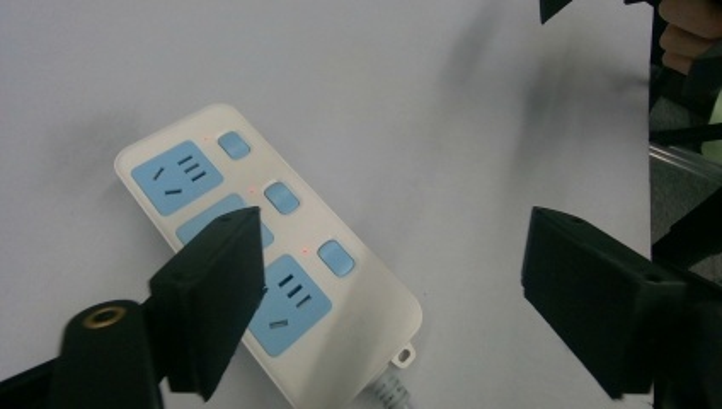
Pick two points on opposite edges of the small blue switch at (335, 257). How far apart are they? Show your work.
Actual size ≈ 1.8 cm
Opposite edges: (324, 244), (348, 272)
Size in the image = √((348 - 324)² + (272 - 244)²) = 37 px
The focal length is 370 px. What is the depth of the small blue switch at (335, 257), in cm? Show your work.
Depth = focal length · actual size / size in the image = 370 · 1.8 / 37 = 18.0 cm
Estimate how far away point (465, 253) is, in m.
0.220
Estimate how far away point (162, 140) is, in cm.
19.6
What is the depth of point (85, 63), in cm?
25.2
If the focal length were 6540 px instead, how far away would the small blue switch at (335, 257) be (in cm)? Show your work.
Depth = focal length · actual size / size in the image = 6540 · 1.8 / 37 = 318.2 cm
